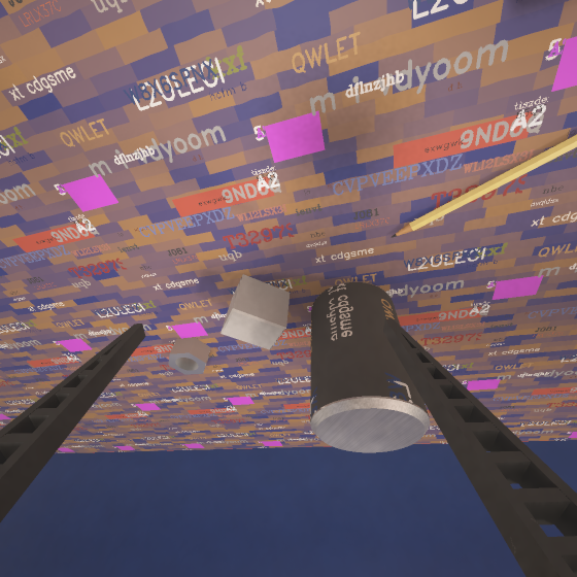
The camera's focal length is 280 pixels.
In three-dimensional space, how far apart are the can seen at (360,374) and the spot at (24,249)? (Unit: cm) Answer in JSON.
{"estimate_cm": 29.2}
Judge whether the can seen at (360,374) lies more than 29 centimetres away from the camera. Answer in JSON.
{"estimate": false}
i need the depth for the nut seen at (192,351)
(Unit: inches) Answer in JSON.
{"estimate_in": 11.4}
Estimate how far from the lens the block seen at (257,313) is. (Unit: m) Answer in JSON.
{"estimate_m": 0.213}
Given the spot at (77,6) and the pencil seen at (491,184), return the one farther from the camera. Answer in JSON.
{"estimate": "pencil seen at (491,184)"}
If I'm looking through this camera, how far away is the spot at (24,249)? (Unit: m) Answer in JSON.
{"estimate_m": 0.238}
